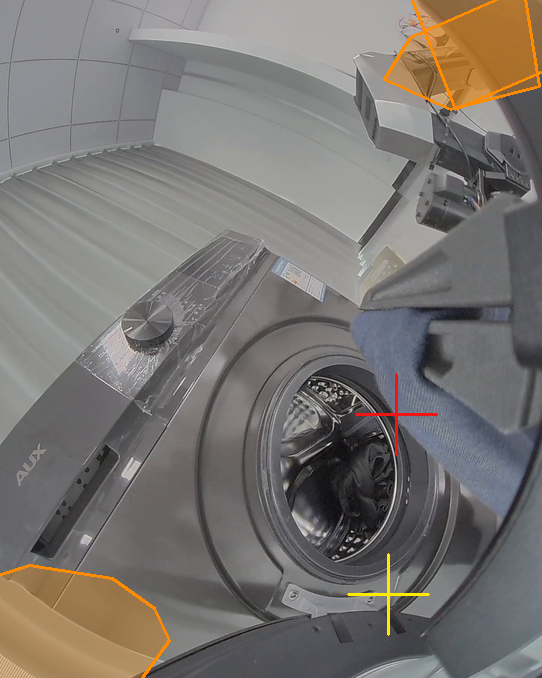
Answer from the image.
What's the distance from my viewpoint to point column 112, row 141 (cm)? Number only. 148
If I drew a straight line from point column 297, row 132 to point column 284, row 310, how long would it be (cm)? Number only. 250
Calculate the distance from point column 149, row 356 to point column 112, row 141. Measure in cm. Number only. 278
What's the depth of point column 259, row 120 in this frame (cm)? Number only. 177
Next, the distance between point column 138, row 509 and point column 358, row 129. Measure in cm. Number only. 286
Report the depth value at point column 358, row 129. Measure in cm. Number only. 168
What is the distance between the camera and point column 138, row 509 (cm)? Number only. 15
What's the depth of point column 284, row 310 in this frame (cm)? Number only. 36
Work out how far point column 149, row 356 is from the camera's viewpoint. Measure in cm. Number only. 22
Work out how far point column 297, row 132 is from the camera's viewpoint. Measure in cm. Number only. 180
